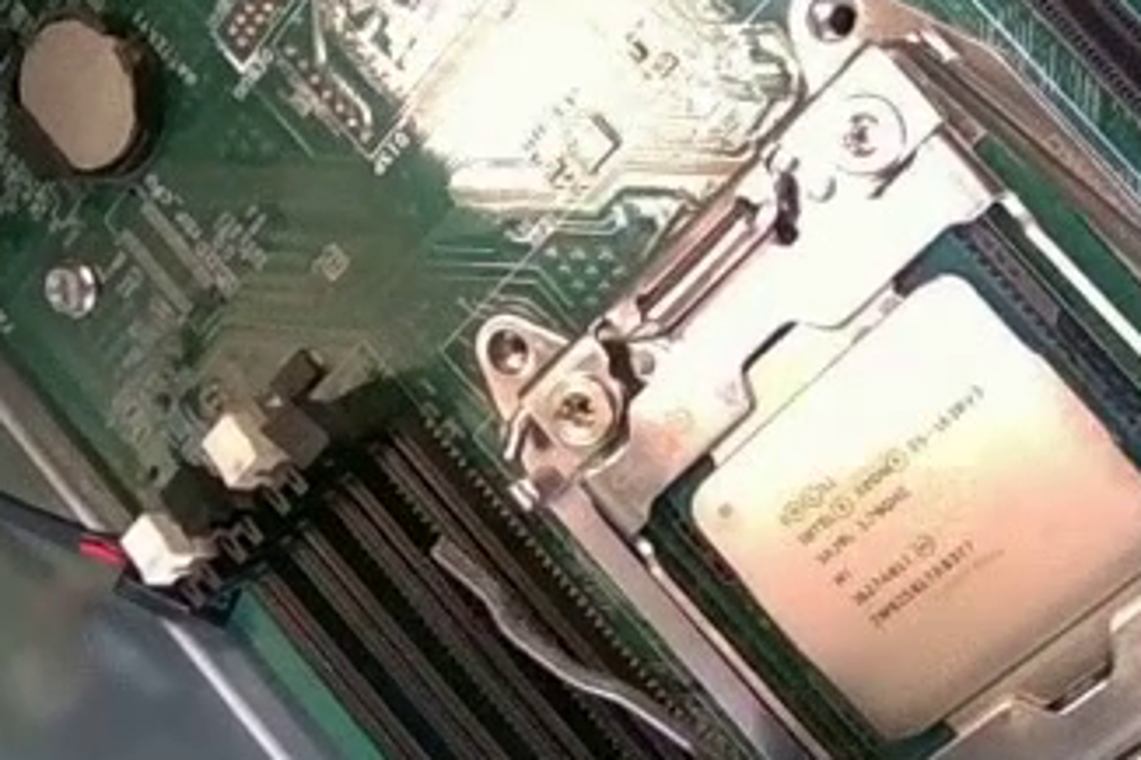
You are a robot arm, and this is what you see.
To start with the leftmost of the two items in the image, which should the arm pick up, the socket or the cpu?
the socket
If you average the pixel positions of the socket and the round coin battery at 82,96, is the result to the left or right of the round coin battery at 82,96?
right
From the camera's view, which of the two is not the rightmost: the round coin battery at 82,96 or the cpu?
the round coin battery
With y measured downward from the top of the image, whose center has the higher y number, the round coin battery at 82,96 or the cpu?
the cpu
